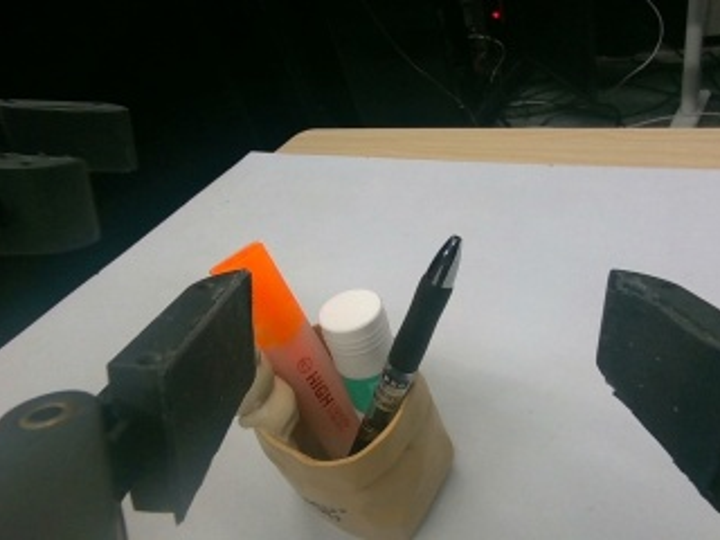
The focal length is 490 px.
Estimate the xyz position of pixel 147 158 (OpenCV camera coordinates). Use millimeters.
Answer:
(-568, -299, 1334)

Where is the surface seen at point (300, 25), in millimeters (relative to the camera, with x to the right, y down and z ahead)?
(-180, -749, 1503)

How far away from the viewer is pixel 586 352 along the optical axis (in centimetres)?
25.8

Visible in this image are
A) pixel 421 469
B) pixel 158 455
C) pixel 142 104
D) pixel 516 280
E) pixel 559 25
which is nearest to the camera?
pixel 158 455

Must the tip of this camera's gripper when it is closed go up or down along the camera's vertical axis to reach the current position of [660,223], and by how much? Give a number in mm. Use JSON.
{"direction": "up", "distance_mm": 36}

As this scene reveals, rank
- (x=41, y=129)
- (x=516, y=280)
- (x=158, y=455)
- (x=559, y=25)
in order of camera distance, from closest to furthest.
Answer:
(x=158, y=455) → (x=41, y=129) → (x=516, y=280) → (x=559, y=25)

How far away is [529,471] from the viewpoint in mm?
222

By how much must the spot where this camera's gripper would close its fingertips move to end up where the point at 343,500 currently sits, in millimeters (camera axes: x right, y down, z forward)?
(-20, 83, 77)

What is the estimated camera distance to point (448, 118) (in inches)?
62.31

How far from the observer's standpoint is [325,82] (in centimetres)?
159.2

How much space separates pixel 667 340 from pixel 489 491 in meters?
0.176

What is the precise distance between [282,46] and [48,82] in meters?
0.645

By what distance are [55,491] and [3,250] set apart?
94 millimetres

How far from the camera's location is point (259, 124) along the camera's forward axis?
1.667 meters

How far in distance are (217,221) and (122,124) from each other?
1.167 ft

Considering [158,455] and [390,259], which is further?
[390,259]

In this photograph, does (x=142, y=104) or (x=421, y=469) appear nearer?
(x=421, y=469)

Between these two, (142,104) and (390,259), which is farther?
(142,104)

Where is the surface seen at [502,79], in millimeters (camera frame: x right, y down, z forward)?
(547, -725, 1835)

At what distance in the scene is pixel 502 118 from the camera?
1807mm

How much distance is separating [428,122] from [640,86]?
2.555 ft

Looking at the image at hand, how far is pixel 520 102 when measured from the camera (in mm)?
1861

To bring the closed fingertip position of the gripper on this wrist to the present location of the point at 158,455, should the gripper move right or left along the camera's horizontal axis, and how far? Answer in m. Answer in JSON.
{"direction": "left", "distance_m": 0.040}

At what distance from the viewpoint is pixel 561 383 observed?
24.9 centimetres

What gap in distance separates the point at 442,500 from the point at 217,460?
13.7 cm

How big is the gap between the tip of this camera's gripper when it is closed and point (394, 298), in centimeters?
23.1

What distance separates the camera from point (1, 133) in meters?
0.169
